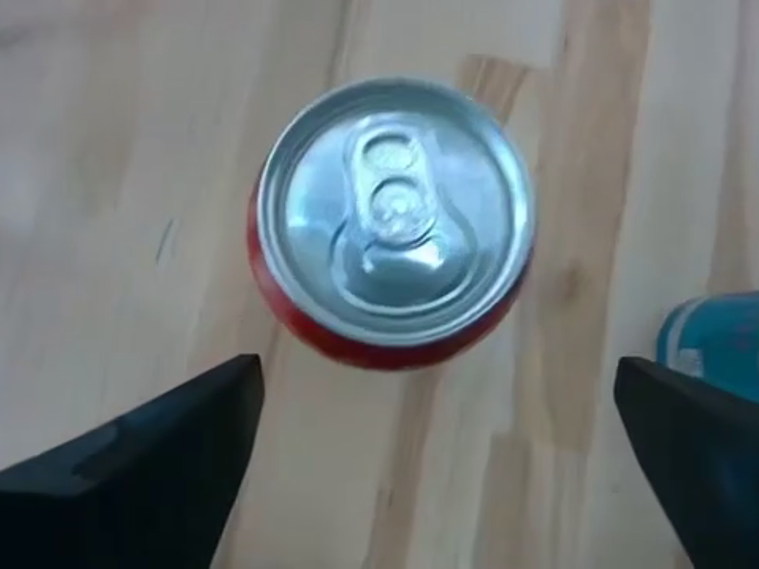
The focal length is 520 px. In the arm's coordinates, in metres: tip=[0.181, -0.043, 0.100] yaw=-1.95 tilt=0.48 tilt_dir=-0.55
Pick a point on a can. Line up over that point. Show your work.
Can: pixel (392, 235)
Going straight down, the gripper lands at: (441, 378)
Gap right in the picture ≈ -0.012 m
Gap up in the picture ≈ 0.027 m
Picture right, in the arm's axes = (cos(yaw), sin(yaw)) = (cos(-1.95), sin(-1.95)) = (-0.370, -0.929)
Picture up, in the arm's axes = (-sin(yaw), cos(yaw)) = (0.929, -0.370)
Move = gap right × picture right + gap up × picture up = -0.012 × (-0.370, -0.929) + 0.027 × (0.929, -0.370) = (0.030, 0.001) m
Target = tip + move = (0.181, -0.043) + (0.030, 0.001) = (0.211, -0.042) m
Distance to move = √(0.030² + 0.001²) = 0.030 m
Already lined up (within 0.02 m)? 0.030 ≥ 0.02, so no
